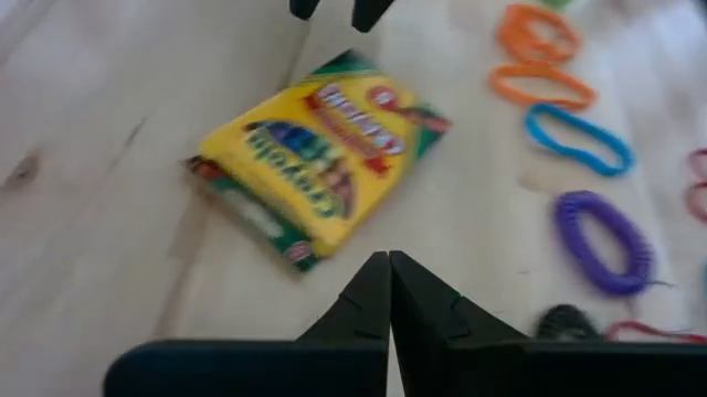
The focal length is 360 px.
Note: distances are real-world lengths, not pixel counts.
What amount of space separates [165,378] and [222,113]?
0.154 metres

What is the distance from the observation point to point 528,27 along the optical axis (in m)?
0.264

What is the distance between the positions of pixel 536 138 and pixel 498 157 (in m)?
0.033

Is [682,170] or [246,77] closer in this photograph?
[246,77]

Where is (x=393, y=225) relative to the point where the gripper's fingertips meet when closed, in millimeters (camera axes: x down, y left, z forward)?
(-8, -7, 54)

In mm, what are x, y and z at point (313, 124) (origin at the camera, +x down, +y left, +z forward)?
(-35, 20, 162)

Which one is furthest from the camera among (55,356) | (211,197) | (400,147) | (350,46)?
(350,46)

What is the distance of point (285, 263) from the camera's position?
0.470ft

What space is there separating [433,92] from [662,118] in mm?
181

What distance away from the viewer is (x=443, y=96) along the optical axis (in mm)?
212

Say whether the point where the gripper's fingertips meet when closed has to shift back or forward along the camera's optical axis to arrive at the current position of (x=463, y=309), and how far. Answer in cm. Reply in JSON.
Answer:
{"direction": "back", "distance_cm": 4.1}

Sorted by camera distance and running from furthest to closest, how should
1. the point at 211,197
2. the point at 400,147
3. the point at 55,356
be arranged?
the point at 400,147 → the point at 211,197 → the point at 55,356

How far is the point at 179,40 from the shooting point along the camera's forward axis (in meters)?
0.185

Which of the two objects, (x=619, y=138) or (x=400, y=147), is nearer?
(x=400, y=147)

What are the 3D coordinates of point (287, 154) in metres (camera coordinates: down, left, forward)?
(-0.020, 0.029, 0.152)

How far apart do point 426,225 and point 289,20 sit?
0.147 metres

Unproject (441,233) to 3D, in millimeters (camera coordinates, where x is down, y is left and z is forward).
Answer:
(15, -40, 167)

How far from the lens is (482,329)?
0.061m

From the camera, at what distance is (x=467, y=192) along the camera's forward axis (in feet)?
0.598

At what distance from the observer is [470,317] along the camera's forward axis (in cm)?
6.5

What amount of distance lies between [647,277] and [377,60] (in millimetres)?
184

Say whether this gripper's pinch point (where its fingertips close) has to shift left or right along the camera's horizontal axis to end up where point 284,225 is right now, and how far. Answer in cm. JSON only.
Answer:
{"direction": "left", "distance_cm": 3.9}

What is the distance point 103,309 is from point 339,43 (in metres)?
0.178

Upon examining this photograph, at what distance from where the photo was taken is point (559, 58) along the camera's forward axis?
0.258 m

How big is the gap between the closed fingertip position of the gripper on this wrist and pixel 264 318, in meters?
0.055

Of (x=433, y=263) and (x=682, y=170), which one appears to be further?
(x=682, y=170)

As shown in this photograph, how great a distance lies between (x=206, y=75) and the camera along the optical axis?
178 mm
